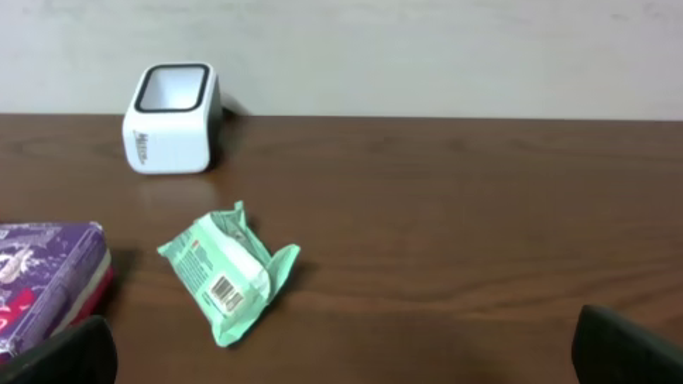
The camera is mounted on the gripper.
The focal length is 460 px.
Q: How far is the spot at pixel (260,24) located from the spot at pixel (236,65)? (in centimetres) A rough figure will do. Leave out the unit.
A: 6
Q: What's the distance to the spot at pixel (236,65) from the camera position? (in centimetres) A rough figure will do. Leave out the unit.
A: 59
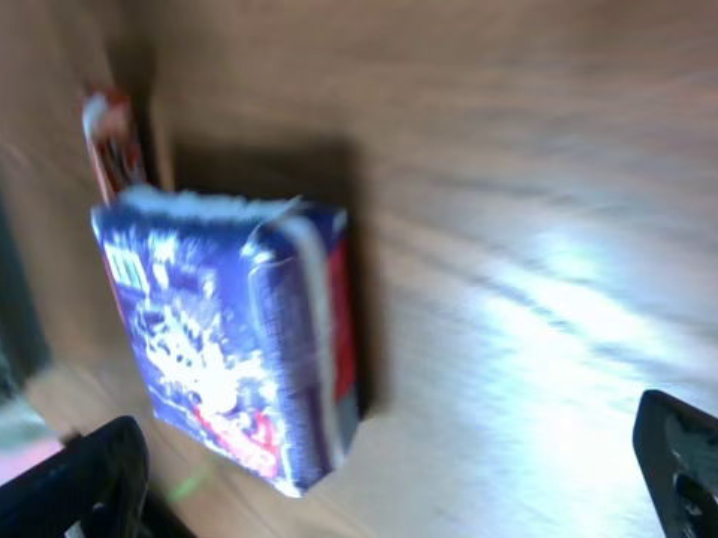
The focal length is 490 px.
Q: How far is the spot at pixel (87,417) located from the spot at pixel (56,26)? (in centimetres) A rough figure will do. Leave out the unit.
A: 46
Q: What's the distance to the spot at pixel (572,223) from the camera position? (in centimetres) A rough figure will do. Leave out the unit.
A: 15
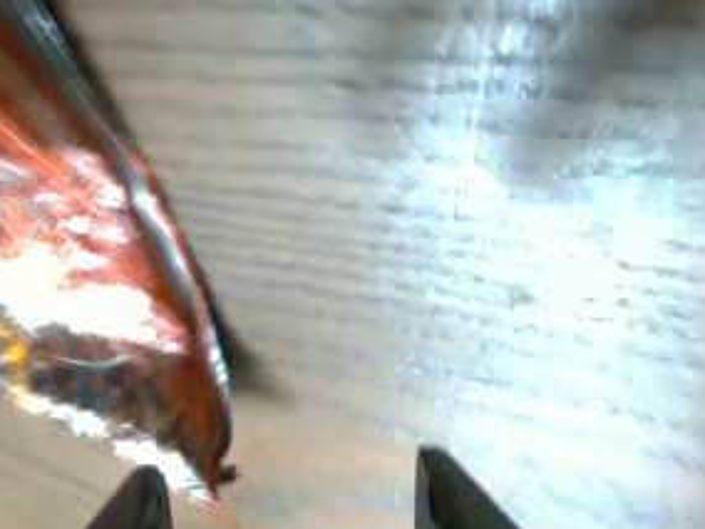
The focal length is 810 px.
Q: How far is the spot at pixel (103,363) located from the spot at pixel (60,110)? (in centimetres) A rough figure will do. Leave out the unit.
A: 5
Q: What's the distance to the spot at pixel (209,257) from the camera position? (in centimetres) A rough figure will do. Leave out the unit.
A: 14
